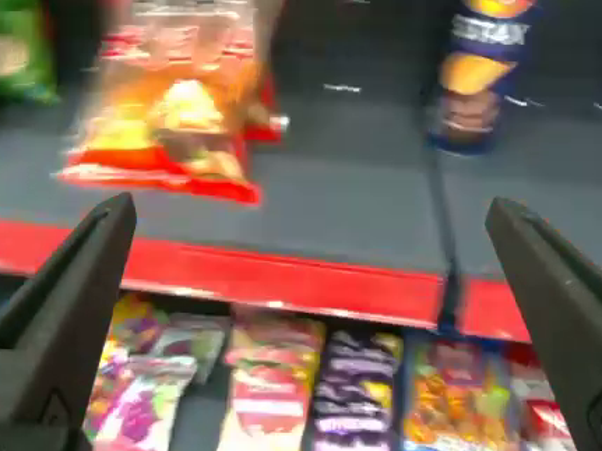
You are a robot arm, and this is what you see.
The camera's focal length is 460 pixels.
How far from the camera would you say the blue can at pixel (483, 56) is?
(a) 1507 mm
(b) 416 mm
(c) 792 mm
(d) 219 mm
b

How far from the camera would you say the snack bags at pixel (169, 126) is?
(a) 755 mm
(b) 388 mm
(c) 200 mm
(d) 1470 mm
b

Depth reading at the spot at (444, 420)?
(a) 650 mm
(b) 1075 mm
a

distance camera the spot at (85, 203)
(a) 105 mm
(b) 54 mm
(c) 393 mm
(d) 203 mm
c

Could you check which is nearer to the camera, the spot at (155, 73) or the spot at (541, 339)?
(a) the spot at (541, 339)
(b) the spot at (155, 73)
a

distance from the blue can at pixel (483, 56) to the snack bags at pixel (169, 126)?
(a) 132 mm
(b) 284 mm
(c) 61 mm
b

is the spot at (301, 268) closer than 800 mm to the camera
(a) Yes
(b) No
a

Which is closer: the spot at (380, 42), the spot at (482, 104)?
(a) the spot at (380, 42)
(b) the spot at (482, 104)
b

